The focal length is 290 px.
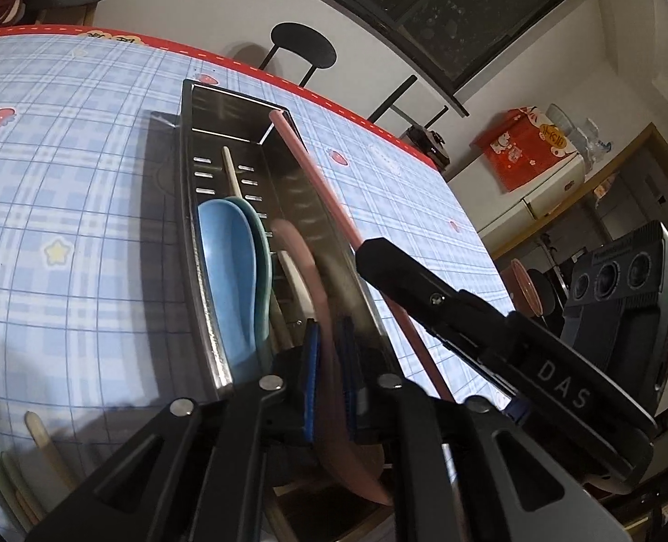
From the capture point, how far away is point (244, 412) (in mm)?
65

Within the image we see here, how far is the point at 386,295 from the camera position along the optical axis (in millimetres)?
119

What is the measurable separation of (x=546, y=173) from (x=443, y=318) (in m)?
1.822

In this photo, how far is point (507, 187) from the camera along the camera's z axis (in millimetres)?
1477

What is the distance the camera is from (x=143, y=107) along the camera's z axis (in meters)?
0.166

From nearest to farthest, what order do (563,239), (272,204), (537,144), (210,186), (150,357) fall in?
(150,357), (210,186), (272,204), (537,144), (563,239)

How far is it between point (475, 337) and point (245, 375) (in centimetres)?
8.9

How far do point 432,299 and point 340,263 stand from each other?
0.246 ft

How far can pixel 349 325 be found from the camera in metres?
0.117

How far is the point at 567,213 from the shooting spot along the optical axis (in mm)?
1727

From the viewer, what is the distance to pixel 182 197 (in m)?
0.112

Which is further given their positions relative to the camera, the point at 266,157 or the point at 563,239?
the point at 563,239

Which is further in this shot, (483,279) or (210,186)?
(483,279)

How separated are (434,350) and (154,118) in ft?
1.035

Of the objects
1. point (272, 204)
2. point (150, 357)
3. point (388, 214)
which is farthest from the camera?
point (388, 214)

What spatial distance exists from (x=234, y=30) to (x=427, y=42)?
993mm

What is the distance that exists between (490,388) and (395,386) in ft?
0.936

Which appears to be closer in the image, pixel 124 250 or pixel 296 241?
pixel 124 250

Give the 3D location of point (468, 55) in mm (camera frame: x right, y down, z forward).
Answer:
(807, -1256, 1180)

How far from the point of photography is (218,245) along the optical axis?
0.136 metres

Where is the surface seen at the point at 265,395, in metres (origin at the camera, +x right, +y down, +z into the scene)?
(-0.019, 0.035, 0.073)

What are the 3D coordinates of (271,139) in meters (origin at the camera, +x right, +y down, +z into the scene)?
(-0.055, -0.115, 0.227)

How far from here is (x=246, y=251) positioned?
0.138 meters
